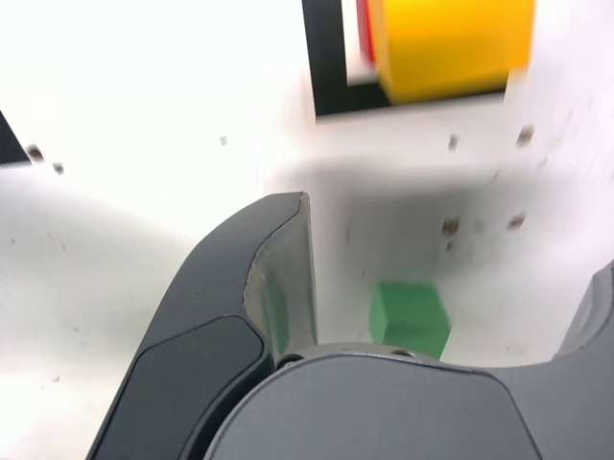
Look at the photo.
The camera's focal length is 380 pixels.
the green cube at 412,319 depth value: 0.232 m.
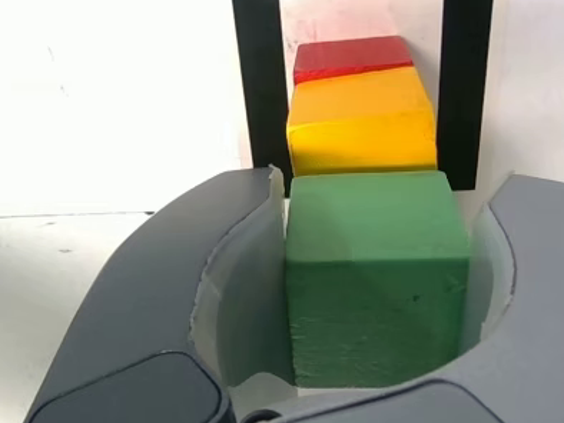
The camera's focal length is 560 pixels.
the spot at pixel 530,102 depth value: 0.226 m.
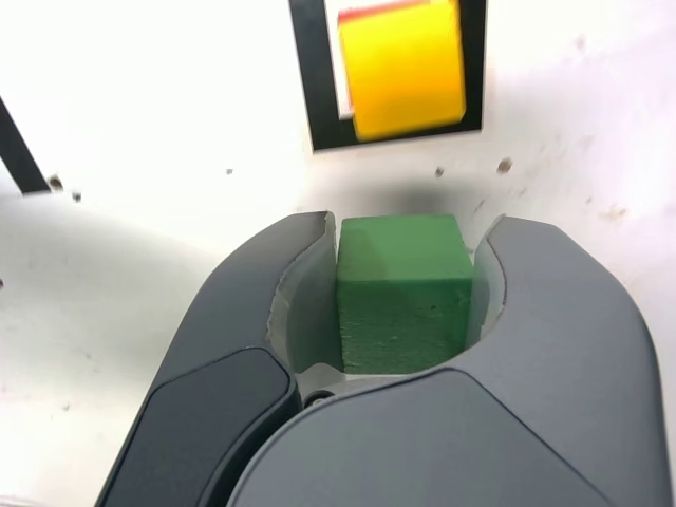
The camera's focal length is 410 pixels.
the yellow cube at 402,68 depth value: 0.145 m.
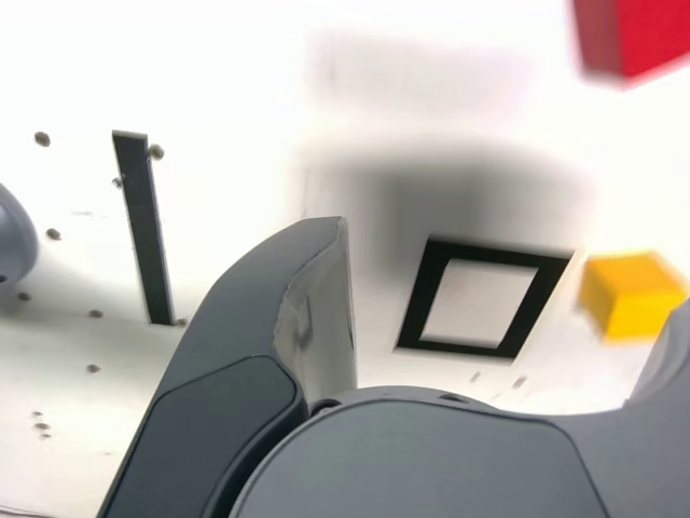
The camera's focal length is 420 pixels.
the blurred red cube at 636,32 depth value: 0.168 m.
